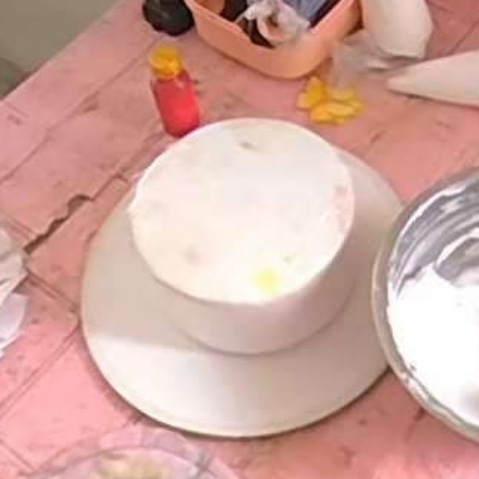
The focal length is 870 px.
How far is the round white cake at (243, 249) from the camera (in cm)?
61.9
